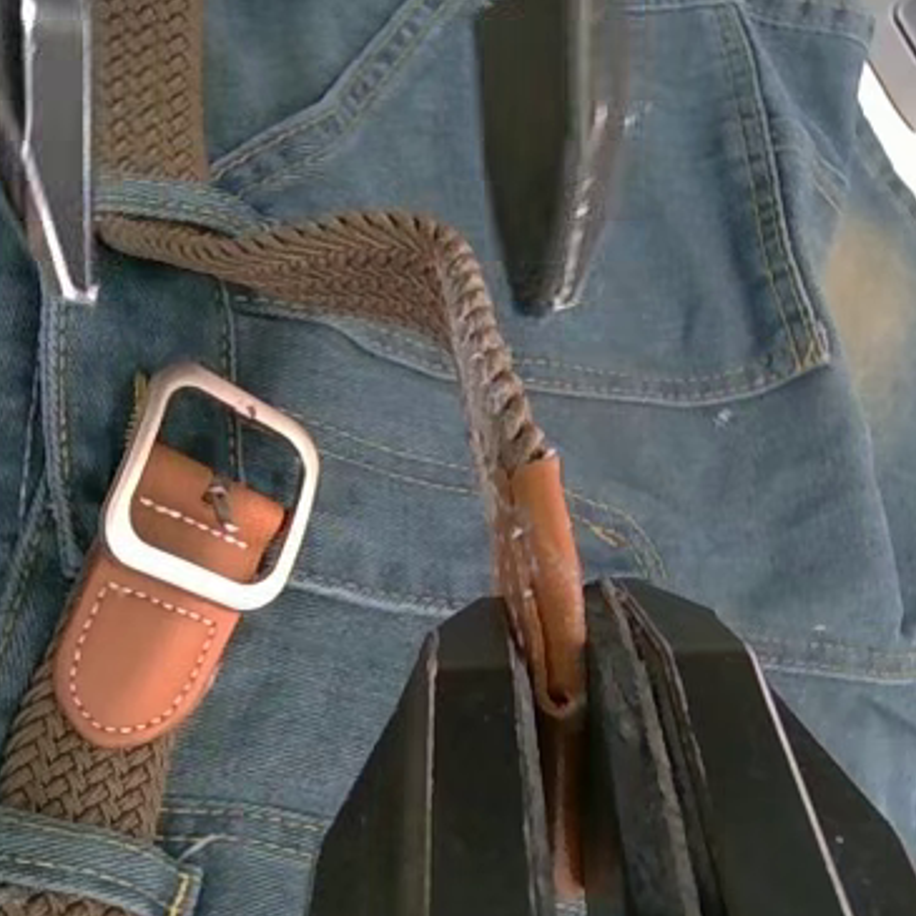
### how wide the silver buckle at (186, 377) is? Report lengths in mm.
40

